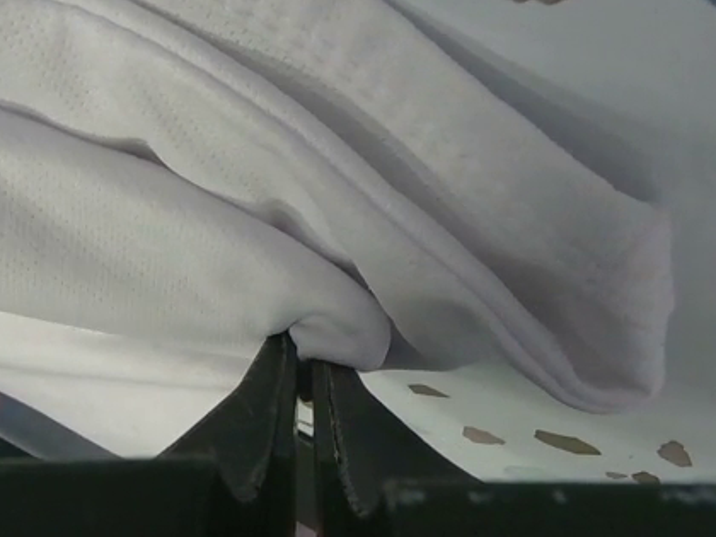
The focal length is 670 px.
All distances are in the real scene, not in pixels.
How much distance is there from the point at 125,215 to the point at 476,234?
0.06 metres

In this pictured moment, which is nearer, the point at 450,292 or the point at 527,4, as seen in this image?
the point at 527,4

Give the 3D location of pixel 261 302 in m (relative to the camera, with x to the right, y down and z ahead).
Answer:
(-0.017, 0.006, 0.118)

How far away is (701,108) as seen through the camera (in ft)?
0.24

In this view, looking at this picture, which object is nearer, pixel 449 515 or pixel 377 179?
pixel 449 515

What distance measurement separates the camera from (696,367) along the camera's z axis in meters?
0.11

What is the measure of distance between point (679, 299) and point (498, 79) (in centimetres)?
4.4

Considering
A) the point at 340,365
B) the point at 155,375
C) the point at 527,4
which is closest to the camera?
the point at 527,4

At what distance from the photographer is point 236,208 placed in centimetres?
11.0

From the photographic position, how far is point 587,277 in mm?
92

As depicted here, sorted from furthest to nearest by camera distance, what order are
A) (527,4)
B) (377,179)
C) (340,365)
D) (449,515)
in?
(340,365) > (377,179) > (527,4) > (449,515)

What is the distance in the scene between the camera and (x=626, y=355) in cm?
9.9

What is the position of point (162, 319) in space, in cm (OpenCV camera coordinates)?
(-3.8, 1.0, 12.9)

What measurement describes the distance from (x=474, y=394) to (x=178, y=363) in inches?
2.61

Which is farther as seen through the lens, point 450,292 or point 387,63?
point 450,292

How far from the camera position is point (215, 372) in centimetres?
14.6

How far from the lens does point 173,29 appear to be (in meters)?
0.09

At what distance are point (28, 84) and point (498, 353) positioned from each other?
0.08 metres

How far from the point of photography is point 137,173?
4.22 inches

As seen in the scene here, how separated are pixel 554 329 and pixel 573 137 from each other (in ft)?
0.11

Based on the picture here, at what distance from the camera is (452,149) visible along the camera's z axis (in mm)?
86

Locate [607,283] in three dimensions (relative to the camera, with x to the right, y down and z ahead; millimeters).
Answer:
(33, 2, 91)
